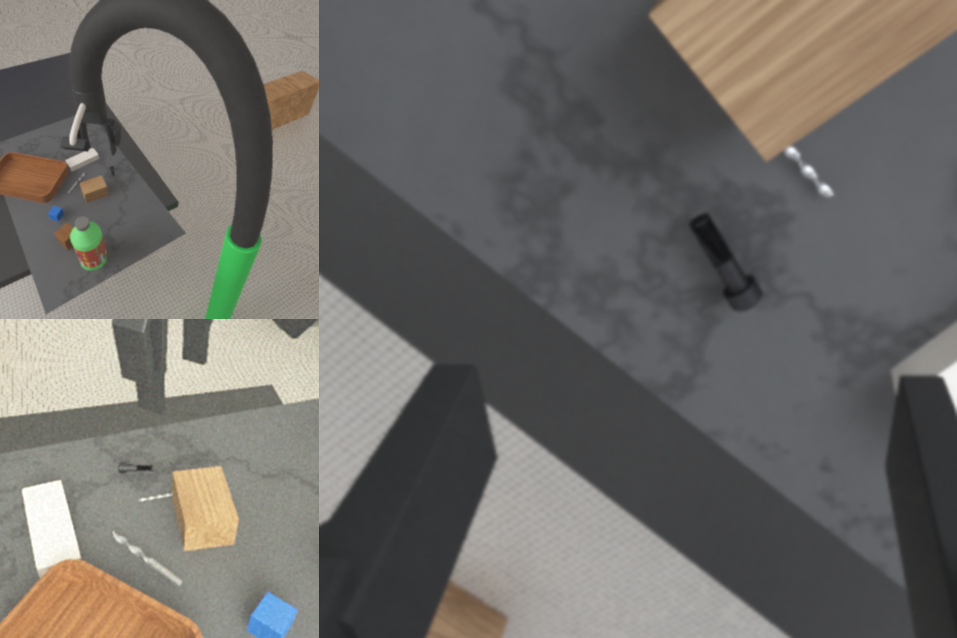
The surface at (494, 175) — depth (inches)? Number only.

10.3

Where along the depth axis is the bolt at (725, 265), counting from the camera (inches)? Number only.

10.0

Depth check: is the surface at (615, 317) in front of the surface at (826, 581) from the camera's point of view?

Yes.

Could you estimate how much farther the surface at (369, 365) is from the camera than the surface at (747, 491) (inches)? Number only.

40.1

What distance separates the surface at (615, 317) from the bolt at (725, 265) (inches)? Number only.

2.1

